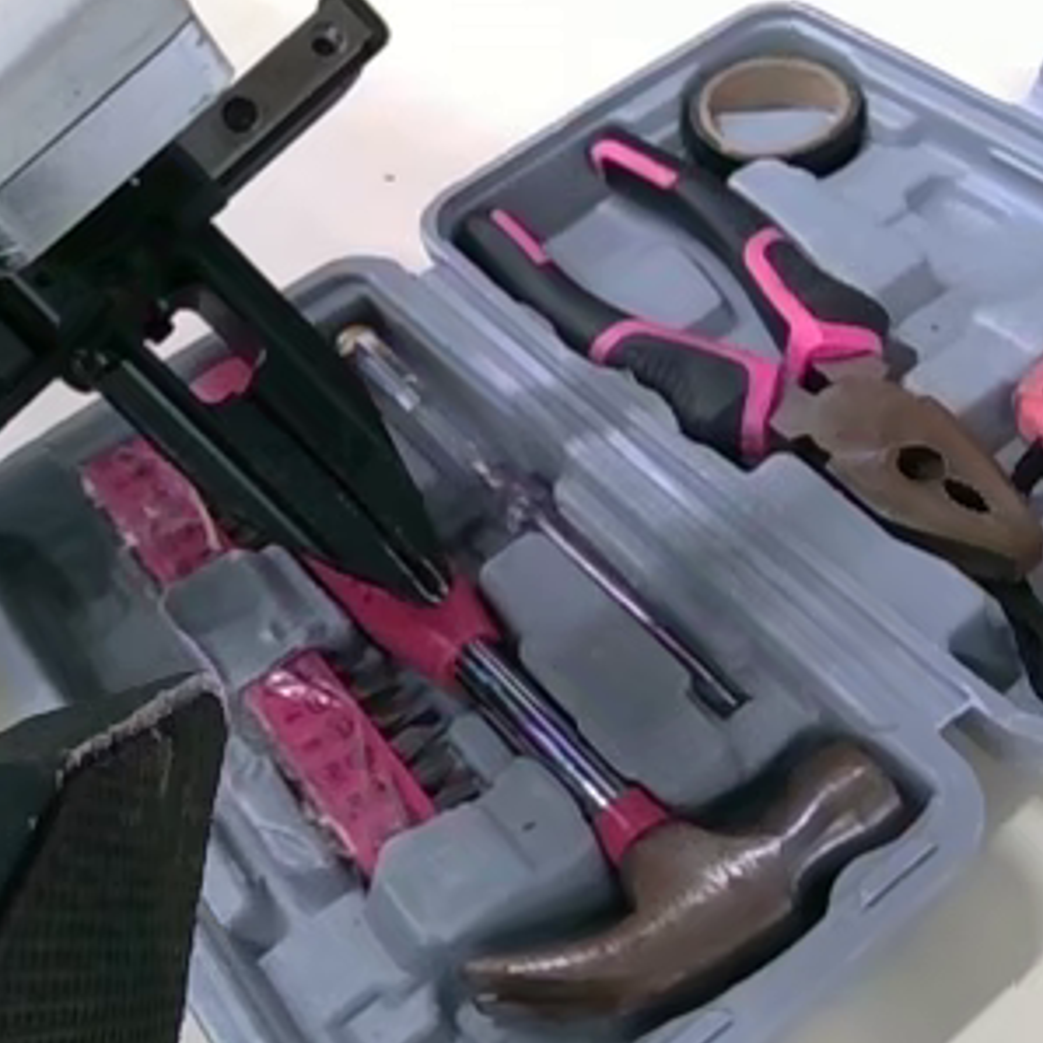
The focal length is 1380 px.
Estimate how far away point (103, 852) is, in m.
0.078
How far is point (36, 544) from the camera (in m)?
0.299
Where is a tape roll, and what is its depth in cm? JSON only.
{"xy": [796, 110], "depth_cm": 34.4}
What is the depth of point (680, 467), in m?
0.270
